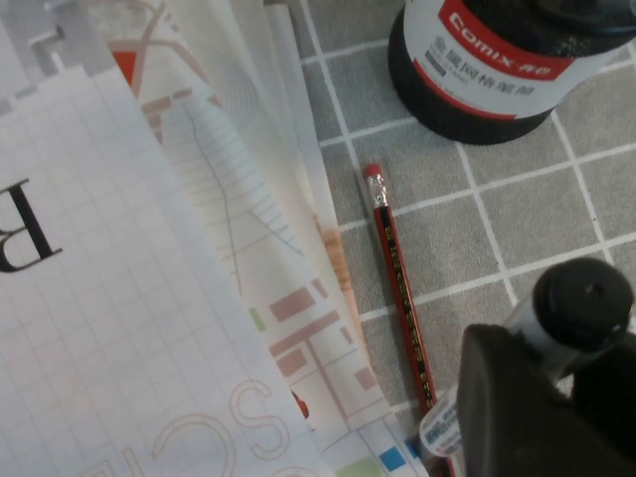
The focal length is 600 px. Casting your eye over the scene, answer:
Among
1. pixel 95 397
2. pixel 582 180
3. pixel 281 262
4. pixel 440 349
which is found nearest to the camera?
pixel 95 397

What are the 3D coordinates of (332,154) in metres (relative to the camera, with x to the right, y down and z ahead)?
(0.009, -0.041, 0.262)

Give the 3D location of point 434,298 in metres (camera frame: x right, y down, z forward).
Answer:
(0.051, 0.021, 0.253)

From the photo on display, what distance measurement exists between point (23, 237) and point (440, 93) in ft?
0.531

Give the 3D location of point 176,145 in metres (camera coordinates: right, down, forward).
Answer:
(-0.049, -0.037, 0.219)

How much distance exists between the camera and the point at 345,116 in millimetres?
266

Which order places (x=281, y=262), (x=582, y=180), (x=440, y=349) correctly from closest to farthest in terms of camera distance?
1. (x=281, y=262)
2. (x=440, y=349)
3. (x=582, y=180)

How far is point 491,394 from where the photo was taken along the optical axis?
87 mm

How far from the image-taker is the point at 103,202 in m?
0.197

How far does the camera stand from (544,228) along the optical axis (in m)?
0.263

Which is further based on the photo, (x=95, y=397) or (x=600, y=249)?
(x=600, y=249)

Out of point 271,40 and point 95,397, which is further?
point 271,40

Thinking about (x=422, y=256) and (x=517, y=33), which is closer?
(x=517, y=33)

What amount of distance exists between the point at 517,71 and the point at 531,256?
87mm

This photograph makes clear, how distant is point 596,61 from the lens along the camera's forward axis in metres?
0.202

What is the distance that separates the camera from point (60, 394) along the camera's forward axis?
0.184 meters

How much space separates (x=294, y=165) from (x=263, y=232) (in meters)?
0.042

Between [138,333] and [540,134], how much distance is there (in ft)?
0.634

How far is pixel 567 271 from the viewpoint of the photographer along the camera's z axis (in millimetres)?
111

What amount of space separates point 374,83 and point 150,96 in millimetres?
101

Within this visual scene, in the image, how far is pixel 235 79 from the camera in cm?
24.0

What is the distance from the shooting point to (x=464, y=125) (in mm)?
253

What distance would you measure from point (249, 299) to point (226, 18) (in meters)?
0.118
